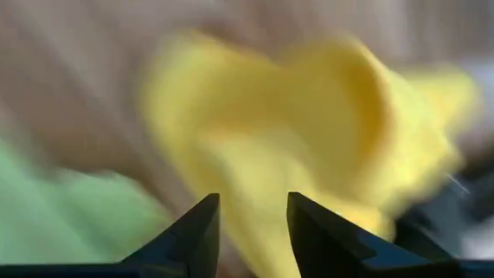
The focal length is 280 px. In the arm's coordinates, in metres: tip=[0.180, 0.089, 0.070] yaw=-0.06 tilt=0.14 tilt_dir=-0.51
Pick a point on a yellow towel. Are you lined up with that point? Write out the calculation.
Yellow towel: at (273, 126)
Spot straight below the gripper: (229, 136)
Gap right in the image ≈ 0.029 m
Gap up in the image ≈ 0.006 m
Image right, in the arm's axes = (cos(yaw), sin(yaw)) = (cos(-0.06), sin(-0.06)) = (0.998, -0.060)
Image up, in the arm's axes = (-sin(yaw), cos(yaw)) = (0.060, 0.998)
Move = gap right * image right + gap up * image up = 0.029 * (0.998, -0.060) + 0.006 * (0.060, 0.998) = (0.029, 0.004) m
New position = tip + move = (0.180, 0.089) + (0.029, 0.004) = (0.209, 0.093) m
Distance to move = sqrt(0.029^2 + 0.004^2) = 0.029 m
Lined up (within 0.02 m)? 0.029 >= 0.02, so no
